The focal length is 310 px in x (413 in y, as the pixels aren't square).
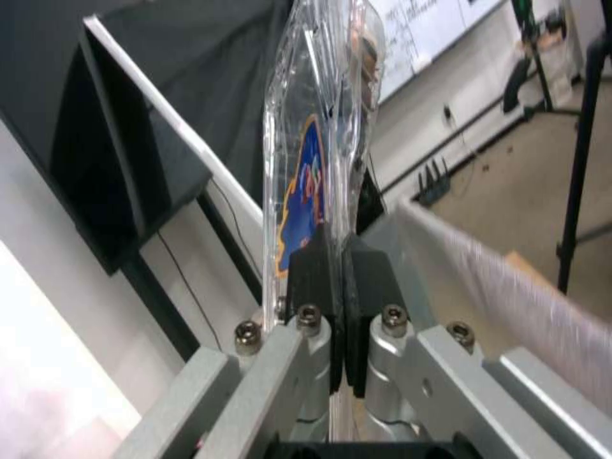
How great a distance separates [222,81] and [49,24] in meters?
0.375

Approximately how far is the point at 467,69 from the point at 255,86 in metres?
2.157

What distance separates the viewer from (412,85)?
241.1 cm

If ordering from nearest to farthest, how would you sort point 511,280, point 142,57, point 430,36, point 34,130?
1. point 511,280
2. point 34,130
3. point 142,57
4. point 430,36

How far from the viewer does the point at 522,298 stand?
174 mm

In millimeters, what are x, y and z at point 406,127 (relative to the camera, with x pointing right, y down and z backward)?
(804, -643, -2522)

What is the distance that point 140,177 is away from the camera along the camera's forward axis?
0.749m

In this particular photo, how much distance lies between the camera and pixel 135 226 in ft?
2.348

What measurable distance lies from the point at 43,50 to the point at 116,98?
0.476ft

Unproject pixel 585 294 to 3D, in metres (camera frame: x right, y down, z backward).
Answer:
(1.131, 0.188, -1.253)

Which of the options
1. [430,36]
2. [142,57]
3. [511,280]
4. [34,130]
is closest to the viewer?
[511,280]

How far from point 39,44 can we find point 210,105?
35.7cm

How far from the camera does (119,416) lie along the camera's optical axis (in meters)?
0.709

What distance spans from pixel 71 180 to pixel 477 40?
8.689 feet

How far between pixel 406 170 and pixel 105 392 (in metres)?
2.411

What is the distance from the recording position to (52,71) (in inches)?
25.86

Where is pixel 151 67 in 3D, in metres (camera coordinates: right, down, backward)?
(-0.399, -0.316, -0.783)

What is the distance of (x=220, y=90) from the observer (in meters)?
0.834

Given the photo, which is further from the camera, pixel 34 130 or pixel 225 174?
pixel 225 174

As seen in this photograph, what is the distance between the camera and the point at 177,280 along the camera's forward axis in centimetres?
100.3

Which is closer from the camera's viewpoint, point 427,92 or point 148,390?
point 148,390

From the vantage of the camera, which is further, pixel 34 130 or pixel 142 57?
pixel 142 57

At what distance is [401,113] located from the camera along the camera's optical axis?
2.481 metres
